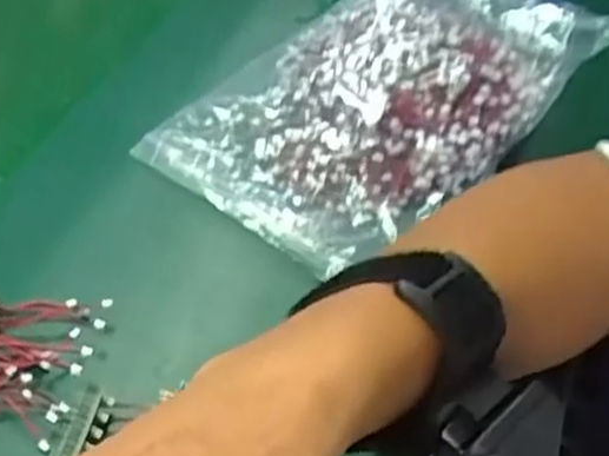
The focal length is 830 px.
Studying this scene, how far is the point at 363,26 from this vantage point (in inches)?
19.08

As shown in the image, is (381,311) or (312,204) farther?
(312,204)

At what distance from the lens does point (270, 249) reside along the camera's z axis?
41.4cm

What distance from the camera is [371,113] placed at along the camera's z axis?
1.490 ft

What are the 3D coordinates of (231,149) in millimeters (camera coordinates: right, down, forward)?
(-41, -44, 463)

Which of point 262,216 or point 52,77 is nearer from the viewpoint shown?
point 262,216

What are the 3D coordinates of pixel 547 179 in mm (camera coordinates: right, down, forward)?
(98, -19, 346)

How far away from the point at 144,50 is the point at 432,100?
0.670 m

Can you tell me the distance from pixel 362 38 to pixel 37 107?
99.9 centimetres

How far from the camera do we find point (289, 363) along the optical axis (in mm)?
221

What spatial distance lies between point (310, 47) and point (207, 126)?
3.04 inches

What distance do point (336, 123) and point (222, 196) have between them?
7.3cm

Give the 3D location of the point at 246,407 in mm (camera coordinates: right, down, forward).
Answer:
(-15, 46, 211)

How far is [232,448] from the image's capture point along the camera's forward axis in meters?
0.199

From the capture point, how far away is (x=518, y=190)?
0.342 metres

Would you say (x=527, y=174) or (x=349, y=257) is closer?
(x=527, y=174)

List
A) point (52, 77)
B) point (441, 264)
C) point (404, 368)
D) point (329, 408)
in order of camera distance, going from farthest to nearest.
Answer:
point (52, 77) → point (441, 264) → point (404, 368) → point (329, 408)

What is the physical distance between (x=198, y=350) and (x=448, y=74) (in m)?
0.204

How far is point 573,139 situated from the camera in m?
0.528

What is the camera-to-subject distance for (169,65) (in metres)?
1.034

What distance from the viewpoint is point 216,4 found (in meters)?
0.864

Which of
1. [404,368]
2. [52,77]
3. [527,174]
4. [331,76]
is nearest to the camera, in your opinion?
[404,368]

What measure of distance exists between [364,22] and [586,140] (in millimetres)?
166
